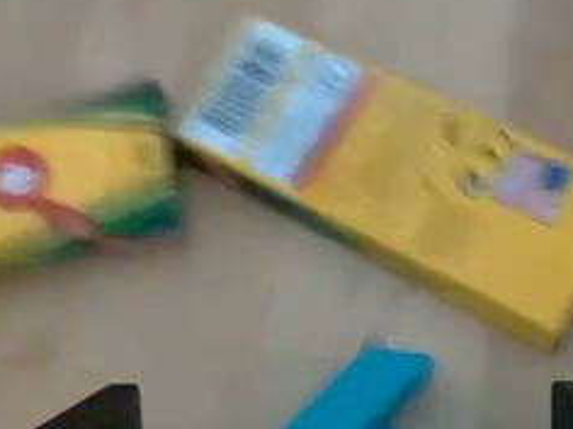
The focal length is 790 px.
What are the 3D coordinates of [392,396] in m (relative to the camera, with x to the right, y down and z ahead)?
(0.020, 0.035, 0.147)

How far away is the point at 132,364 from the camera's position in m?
0.174

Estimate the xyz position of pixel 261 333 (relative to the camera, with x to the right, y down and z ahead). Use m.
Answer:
(-0.006, 0.026, 0.172)

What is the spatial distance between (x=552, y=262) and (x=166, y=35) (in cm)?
11.1

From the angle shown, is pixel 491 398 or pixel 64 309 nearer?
pixel 491 398

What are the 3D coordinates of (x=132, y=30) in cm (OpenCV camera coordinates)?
(-4.0, -4.8, 20.7)

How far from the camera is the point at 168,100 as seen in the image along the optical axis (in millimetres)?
197

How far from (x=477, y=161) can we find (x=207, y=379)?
74mm

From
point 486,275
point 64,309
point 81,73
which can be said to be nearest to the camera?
point 486,275

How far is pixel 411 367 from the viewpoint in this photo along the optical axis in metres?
0.150

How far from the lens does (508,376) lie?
0.527ft

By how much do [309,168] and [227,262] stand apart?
2.9cm

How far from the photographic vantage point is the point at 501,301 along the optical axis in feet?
0.513

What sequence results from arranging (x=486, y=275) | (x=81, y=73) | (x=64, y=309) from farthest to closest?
1. (x=81, y=73)
2. (x=64, y=309)
3. (x=486, y=275)

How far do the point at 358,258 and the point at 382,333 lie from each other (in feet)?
0.059

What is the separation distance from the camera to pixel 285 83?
0.182 metres

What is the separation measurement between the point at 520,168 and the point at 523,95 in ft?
0.083

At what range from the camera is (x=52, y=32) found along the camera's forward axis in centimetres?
21.1

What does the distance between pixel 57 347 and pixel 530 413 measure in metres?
0.105

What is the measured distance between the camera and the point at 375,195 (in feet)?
0.552

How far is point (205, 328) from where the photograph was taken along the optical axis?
0.572 feet

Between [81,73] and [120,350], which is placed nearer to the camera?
[120,350]
